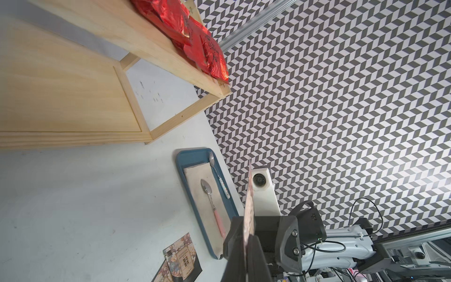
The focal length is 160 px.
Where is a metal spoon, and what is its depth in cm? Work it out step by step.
Location: (212, 156)
Opposite edges: (209, 153), (227, 198)
Apparent size = √((227 − 209)² + (198 − 153)²) = 48 px
Physical size ≈ 18.1 cm
Depth = focal length × physical size ÷ apparent size = 160 × 18.1 ÷ 48 = 60.3 cm
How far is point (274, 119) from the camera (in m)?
0.696
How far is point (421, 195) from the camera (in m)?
0.585
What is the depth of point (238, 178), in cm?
77.4
